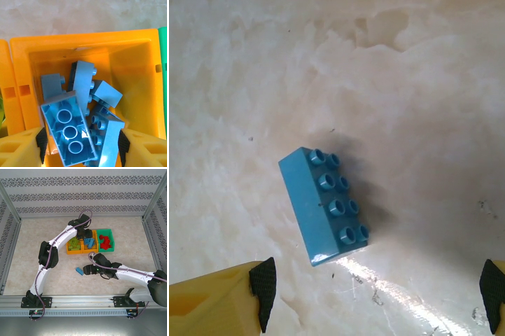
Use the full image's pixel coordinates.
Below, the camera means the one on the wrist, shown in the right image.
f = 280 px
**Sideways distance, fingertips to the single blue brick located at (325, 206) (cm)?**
2.7 to the left

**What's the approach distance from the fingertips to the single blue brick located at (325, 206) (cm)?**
5.6

